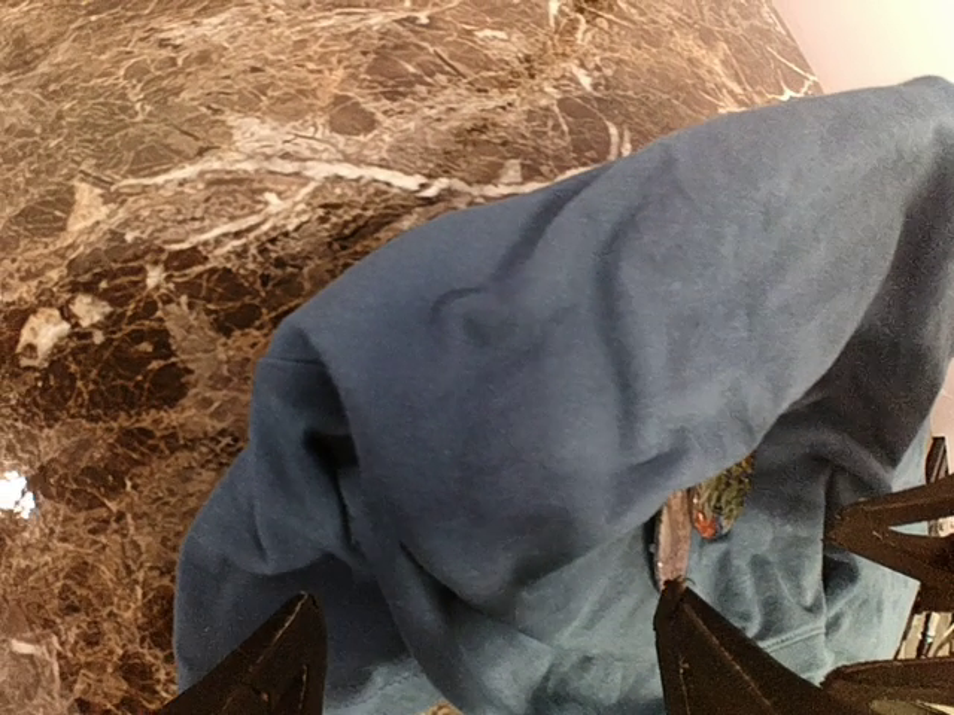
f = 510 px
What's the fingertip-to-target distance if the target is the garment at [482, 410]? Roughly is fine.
Looks like 2 inches.
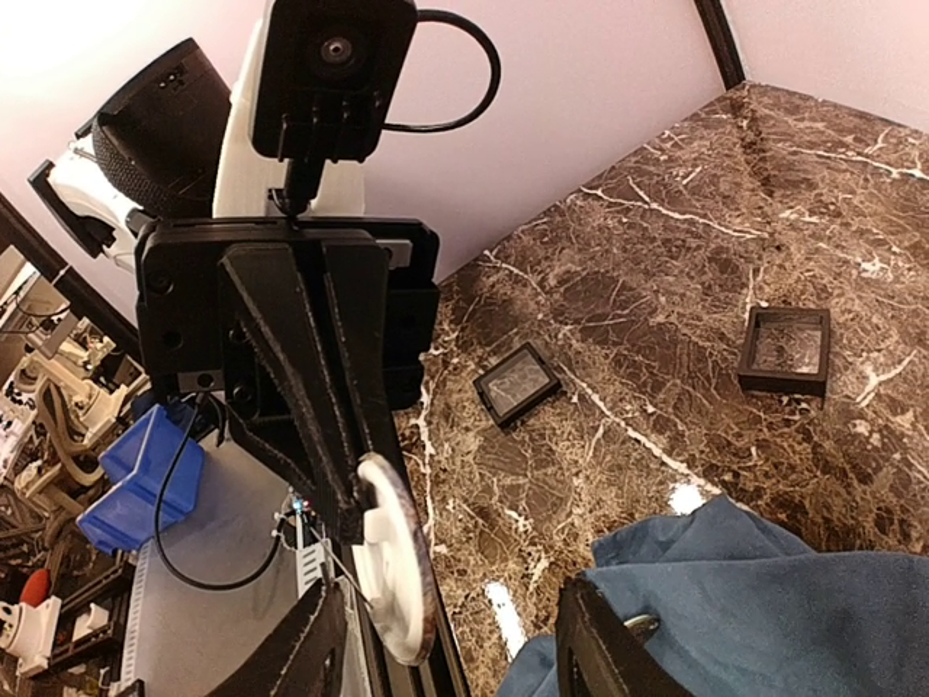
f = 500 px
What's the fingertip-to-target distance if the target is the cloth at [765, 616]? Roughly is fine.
Looks like 7 inches.
